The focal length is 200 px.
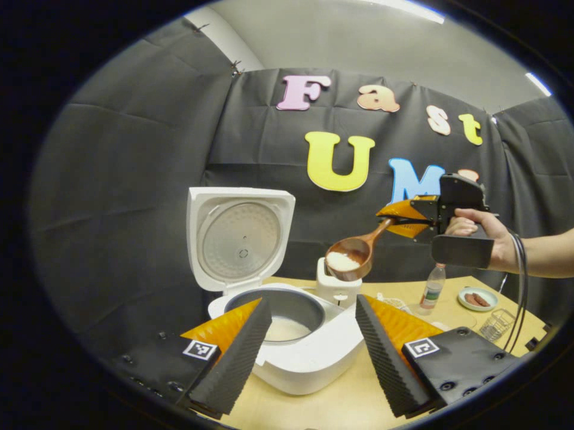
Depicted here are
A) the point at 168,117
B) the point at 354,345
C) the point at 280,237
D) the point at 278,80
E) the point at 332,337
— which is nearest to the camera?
the point at 354,345

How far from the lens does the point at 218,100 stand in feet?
2.858

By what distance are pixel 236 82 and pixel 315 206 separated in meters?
1.047

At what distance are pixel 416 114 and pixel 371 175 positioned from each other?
22.21 inches

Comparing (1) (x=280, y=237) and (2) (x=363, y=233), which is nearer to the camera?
(1) (x=280, y=237)

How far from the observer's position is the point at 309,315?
42.1cm

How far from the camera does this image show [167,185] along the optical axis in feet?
2.365

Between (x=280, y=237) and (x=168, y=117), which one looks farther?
(x=168, y=117)

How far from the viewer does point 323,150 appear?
0.895m

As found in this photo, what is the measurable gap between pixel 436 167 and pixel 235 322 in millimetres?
1164

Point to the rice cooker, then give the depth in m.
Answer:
(291, 334), 0.411 m

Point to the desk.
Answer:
[345, 401]

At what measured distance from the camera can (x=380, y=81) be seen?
80.2 centimetres

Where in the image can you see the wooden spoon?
(352,256)

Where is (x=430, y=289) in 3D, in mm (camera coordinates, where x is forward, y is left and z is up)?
(462, -478, -293)

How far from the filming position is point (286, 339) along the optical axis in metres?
0.392

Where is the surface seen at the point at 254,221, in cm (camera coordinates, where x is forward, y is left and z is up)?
(41.6, 7.2, -1.6)

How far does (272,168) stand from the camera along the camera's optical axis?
0.932m

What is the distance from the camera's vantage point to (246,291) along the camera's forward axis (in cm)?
42.8

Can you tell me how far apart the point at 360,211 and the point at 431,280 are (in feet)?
1.704
